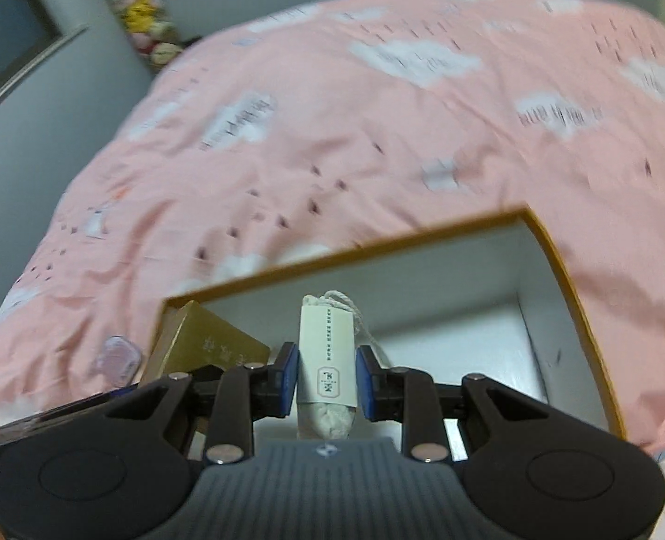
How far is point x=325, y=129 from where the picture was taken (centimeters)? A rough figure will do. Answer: 47 centimeters
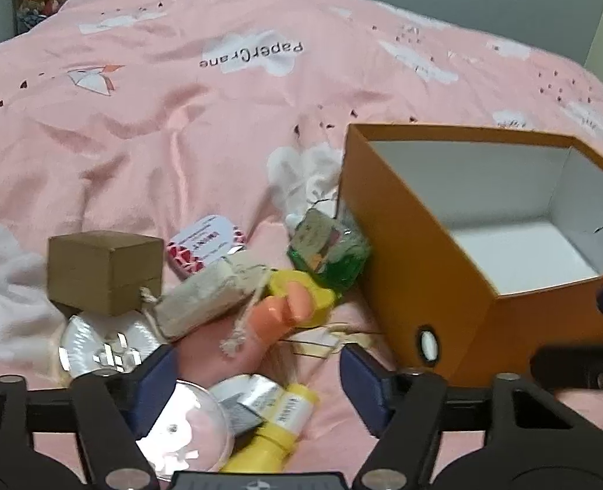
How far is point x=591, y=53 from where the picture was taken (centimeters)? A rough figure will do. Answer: 209 centimeters
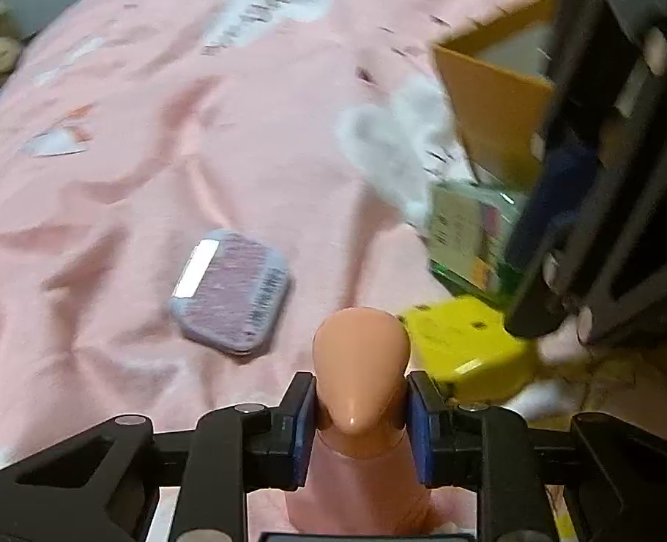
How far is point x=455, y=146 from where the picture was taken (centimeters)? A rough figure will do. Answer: 33 centimeters
